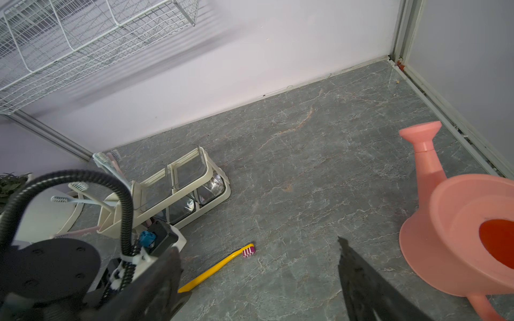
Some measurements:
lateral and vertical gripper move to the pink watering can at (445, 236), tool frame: 17.6 centimeters right / 5.2 centimeters down
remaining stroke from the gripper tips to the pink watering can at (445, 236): 5.9 centimeters
